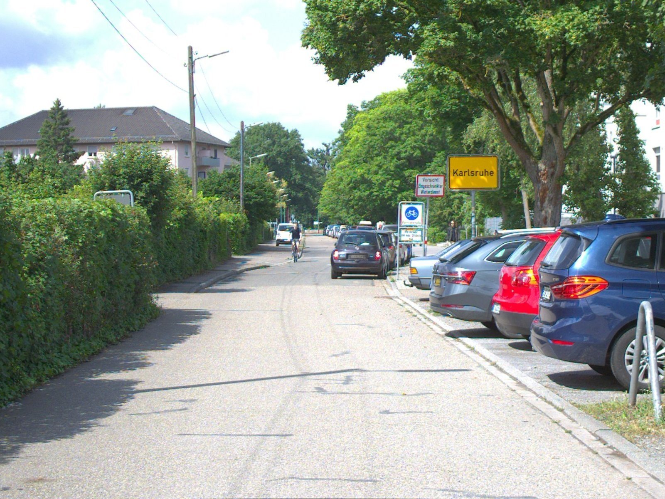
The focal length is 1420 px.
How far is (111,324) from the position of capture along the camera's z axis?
18.6 m

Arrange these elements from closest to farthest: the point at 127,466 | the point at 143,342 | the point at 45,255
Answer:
the point at 127,466
the point at 45,255
the point at 143,342

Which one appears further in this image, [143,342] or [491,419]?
[143,342]

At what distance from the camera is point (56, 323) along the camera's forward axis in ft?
47.5

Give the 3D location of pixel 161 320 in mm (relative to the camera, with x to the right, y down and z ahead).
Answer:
(-2783, 1142, 23123)

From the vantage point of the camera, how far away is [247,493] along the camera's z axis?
8291 mm

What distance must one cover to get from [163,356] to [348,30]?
8.47 metres

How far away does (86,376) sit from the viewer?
14799 millimetres

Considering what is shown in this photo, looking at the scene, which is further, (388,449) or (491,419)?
(491,419)

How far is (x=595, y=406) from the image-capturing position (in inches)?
495

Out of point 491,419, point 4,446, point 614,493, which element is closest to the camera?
point 614,493

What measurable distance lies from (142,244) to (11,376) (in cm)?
923

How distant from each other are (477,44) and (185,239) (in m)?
17.2

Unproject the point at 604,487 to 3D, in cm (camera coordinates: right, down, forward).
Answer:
(163, 142, 859)

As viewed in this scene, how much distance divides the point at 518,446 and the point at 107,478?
3.06m

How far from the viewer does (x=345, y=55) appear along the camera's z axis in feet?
83.9

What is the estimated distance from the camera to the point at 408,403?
500 inches

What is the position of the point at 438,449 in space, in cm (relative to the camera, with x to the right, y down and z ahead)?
(75, 140, 1004)

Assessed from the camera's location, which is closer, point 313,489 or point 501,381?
point 313,489

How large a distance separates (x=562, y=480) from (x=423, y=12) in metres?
16.7

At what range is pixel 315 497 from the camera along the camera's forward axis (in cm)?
818

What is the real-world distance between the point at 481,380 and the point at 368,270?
95.5 feet

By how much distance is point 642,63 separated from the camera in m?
27.6
